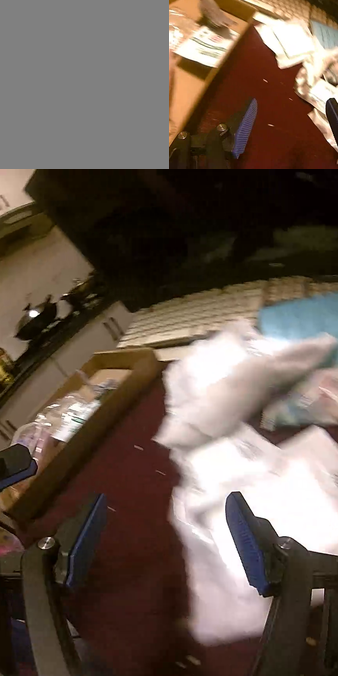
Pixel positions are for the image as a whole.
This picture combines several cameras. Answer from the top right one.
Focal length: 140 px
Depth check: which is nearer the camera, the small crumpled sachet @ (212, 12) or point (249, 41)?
small crumpled sachet @ (212, 12)

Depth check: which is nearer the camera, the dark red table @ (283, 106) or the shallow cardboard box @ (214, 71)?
shallow cardboard box

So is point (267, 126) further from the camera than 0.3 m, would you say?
No

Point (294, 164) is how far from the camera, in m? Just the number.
0.160

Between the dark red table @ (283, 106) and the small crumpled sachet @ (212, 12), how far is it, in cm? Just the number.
18.7

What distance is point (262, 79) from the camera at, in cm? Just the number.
22.2

